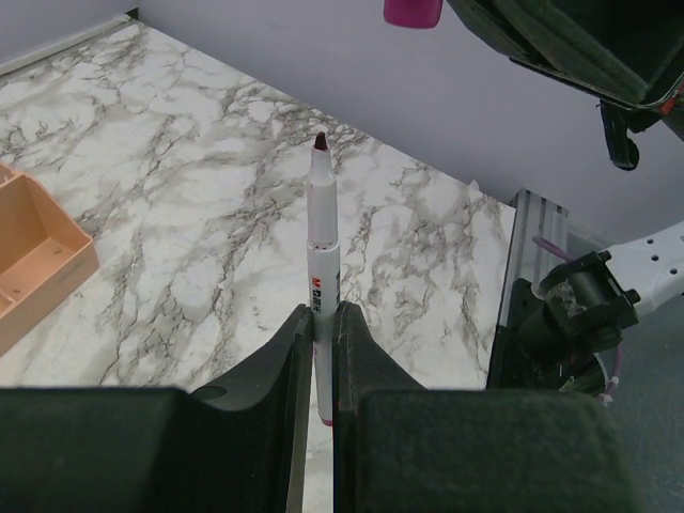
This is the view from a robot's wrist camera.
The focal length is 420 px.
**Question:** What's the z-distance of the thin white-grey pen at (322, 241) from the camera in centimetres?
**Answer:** 12.0 cm

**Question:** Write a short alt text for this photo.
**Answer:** A dark gripper holds a white marker upright above a marble-patterned tabletop, with other robot parts on the right.

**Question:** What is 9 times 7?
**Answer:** It's 63.

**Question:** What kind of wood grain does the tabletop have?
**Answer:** The tabletop doesn't have a wood grain; it has a white and grey marble pattern.

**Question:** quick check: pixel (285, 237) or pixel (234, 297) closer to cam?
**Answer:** pixel (234, 297)

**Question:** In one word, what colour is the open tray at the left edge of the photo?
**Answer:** Orange

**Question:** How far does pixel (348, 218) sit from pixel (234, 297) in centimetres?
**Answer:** 19.5 cm

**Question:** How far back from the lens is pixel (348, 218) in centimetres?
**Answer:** 56.2 cm

